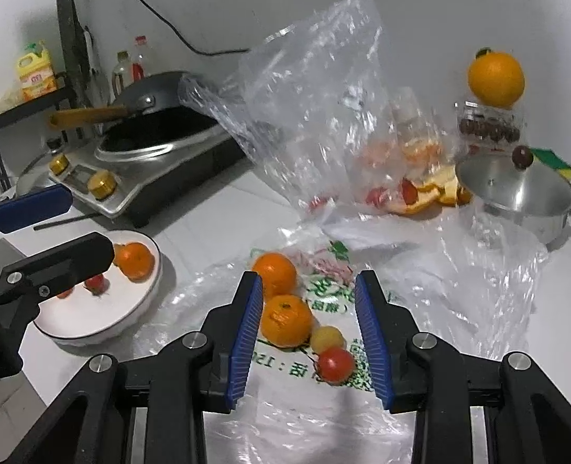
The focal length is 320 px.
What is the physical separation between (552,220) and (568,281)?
0.245 ft

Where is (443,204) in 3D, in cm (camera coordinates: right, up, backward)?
(21.5, 3.3, -40.1)

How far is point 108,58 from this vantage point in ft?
2.906

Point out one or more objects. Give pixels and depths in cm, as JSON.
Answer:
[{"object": "large orange", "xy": [496, 78], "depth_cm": 36.0}, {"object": "white plate", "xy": [114, 324], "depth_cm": 25.7}, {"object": "wok", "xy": [156, 123], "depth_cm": 50.9}, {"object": "flattened printed plastic bag", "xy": [304, 428], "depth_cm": 20.2}, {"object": "small yellow fruit", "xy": [327, 338], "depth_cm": 24.7}, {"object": "steel pot", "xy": [517, 197], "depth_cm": 31.5}]

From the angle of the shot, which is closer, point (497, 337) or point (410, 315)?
point (410, 315)

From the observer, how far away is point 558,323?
0.723ft

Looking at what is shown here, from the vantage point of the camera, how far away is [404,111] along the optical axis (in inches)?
16.81

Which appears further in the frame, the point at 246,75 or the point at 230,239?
the point at 230,239

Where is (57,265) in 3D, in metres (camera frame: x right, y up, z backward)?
(-0.094, -0.017, -0.108)

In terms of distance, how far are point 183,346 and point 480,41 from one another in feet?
2.089

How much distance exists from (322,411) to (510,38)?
0.634 meters

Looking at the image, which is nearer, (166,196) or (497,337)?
(497,337)

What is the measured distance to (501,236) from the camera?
0.215 metres

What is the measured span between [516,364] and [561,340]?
0.252m

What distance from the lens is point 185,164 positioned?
17.66 inches

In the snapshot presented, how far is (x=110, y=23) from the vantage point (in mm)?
801

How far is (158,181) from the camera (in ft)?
1.352

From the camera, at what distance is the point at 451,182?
0.408m
